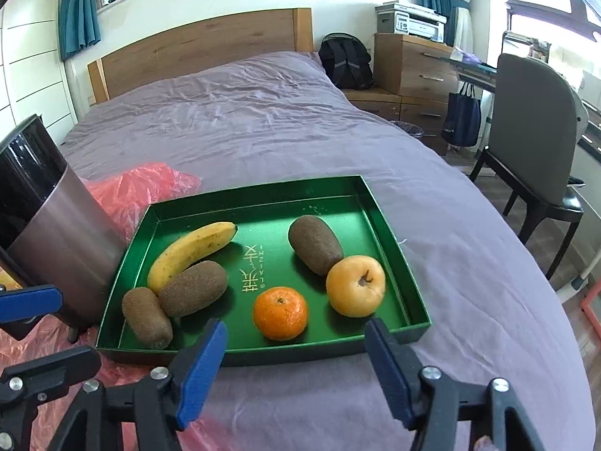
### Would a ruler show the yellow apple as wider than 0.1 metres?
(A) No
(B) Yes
A

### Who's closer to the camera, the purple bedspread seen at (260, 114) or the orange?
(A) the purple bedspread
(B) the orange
B

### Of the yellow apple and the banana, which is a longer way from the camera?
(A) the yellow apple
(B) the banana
B

